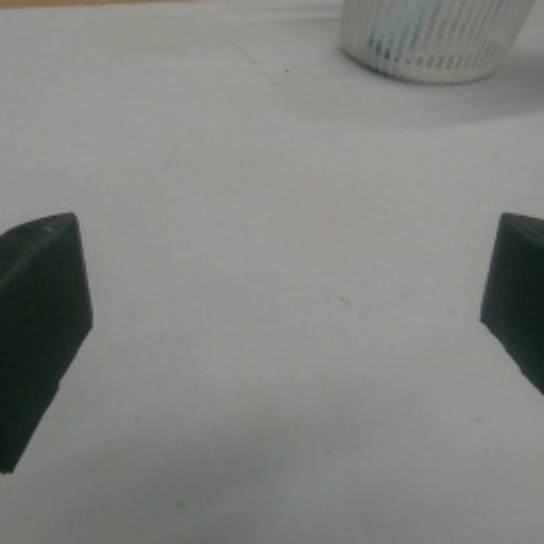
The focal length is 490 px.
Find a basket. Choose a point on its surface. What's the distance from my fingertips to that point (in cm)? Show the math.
Where the fingertips would meet: pixel (285, 250), depth ≈ 10.8 cm
Basket: pixel (434, 39), depth ≈ 31.4 cm
Ahead = object depth − fingertip depth = 31.4 − 10.8 = 20.6 cm
Right of the fingertips ≈ 10.5 cm
Down from the fingertips ≈ -14.5 cm
Straight-line distance = √(ahead² + right² + down²) = √(20.6² + 10.5² + (-14.5)²) = 27.3 cm
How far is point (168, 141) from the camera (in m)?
0.26
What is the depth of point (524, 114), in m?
0.33
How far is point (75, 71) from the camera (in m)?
0.30
